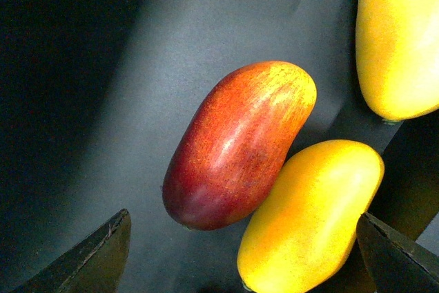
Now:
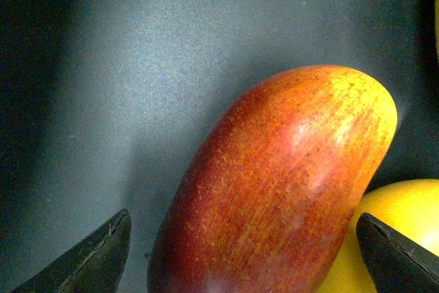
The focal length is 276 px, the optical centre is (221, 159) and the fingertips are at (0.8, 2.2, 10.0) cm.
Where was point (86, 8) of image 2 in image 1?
[146, 16]
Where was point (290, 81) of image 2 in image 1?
[250, 67]
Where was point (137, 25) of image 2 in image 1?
[174, 32]
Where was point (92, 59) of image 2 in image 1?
[144, 51]
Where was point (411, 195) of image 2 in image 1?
[327, 146]
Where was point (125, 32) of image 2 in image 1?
[166, 36]
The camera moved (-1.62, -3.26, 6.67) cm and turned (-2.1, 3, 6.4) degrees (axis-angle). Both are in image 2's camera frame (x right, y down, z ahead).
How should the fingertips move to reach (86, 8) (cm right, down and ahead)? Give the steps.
In image 1: (146, 16)
Lens distortion: small
Without the rotation = (146, 16) rotated by (2.1, -3, -6.4) degrees = (112, 11)
Parallax in x = 112 - 86 = 26 px
Pixels from centre = 112 - 221 = -109 px
Depth = (focal length × move right - pixels from centre × move ahead) / parallax = (276 × (-1.62) - (-109) × 6.67) / 26 = (-447.12 - (-727.03)) / 26 = 279.91 / 26 = 10.8 cm
Right of the camera = (x - centre x) × depth / focal length = (86 - 221) × 10.8 / 276 = -5.3 cm
Down from the camera = (y - centre y) × depth / focal length = (8 - 159) × 10.8 / 276 = -5.9 cm
Offset = (right, down, depth) - fingertips = (-5.3, -5.9, 10.8) - (0.8, 2.2, 10.0) = (-6.1, -8.1, 0.8) cm
Would closing now pinch that exact spot? no
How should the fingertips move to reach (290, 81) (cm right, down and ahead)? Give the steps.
In image 1: (250, 67)
Lens distortion: small
Without the rotation = (250, 67) rotated by (2.1, -3, -6.4) degrees = (225, 54)
Parallax in x = 225 - 290 = -65 px
Pixels from centre = 225 - 221 = 4 px
Depth = (focal length × move right - pixels from centre × move ahead) / parallax = (276 × (-1.62) - 4 × 6.67) / (-65) = (-447.12 - 26.68) / (-65) = -473.8 / (-65) = 7.3 cm
Right of the camera = (x - centre x) × depth / focal length = (290 - 221) × 7.3 / 276 = 1.8 cm
Down from the camera = (y - centre y) × depth / focal length = (81 - 159) × 7.3 / 276 = -2.1 cm
Offset = (right, down, depth) - fingertips = (1.8, -2.1, 7.3) - (0.8, 2.2, 10.0) = (1.0, -4.3, -2.7) cm
Would closing now pinch that exact spot? no
